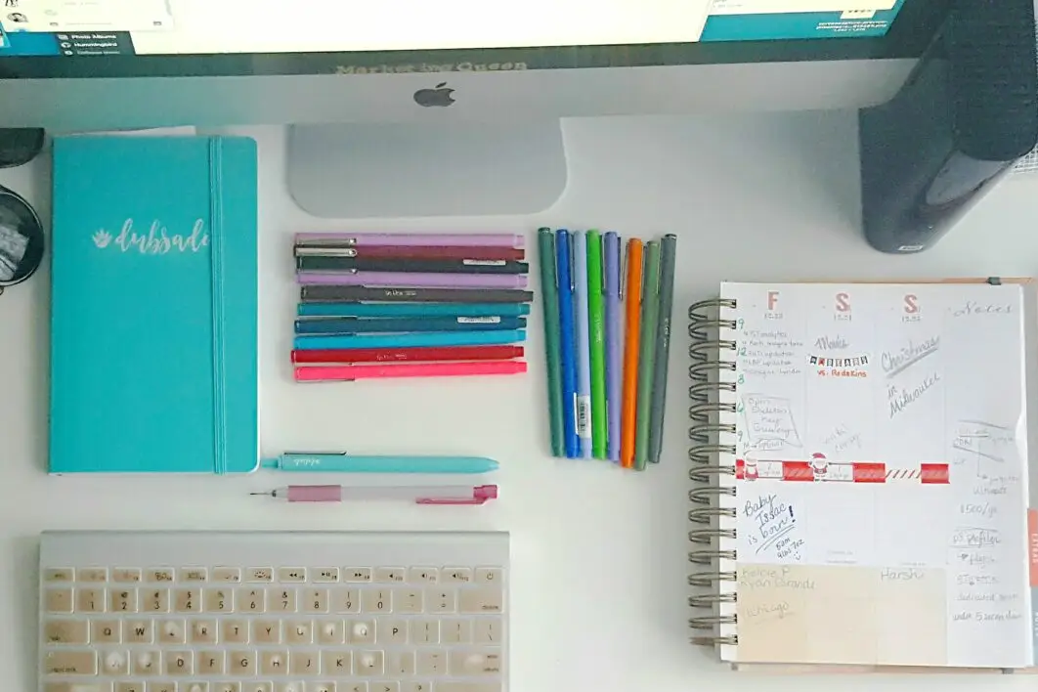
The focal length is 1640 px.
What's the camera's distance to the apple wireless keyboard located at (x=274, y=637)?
0.984 metres.
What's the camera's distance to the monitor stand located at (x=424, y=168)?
1.006 metres.
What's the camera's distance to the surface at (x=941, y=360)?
0.994 metres.
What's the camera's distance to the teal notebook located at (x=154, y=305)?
0.993 metres.
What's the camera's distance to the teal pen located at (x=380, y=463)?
0.995 metres.
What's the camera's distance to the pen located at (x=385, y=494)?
0.998 metres.
